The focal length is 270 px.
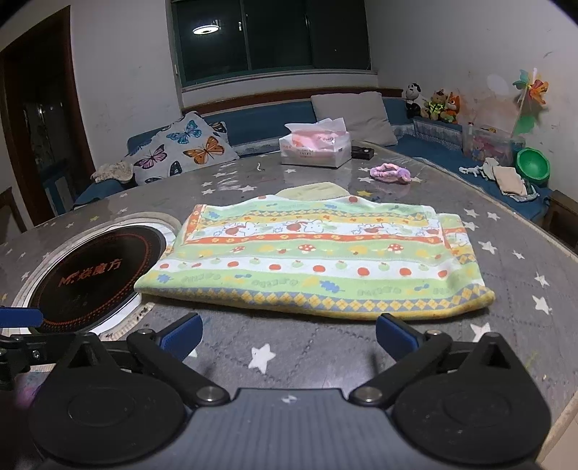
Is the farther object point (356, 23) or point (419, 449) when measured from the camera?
point (356, 23)

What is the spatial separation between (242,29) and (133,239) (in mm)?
2735

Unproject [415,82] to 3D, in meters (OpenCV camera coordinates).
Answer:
(1.192, -1.583, 1.974)

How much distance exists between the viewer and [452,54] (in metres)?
1.42

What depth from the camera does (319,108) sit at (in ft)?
5.83

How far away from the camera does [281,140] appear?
0.51m

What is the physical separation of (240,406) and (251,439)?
1.1cm

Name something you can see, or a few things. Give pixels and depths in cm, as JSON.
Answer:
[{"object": "pink scrunchie", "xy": [390, 171], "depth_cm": 39.9}, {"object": "pale yellow cloth", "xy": [310, 191], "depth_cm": 35.3}, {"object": "tissue box", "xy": [316, 146], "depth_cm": 47.8}]

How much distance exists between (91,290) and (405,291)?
1.088ft

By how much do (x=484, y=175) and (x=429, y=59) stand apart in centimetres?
133.9

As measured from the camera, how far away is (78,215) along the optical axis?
19.22 inches

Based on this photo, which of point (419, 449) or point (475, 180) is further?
point (475, 180)

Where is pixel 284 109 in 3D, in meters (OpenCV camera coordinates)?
(-0.032, -1.033, 1.778)

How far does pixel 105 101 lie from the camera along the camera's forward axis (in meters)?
1.44

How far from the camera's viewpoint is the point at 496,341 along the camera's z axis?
0.07 m

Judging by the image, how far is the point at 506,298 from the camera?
0.597 feet

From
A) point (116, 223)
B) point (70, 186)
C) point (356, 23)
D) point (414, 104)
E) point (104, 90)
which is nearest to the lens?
point (116, 223)

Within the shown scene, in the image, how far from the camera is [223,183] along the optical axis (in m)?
0.48
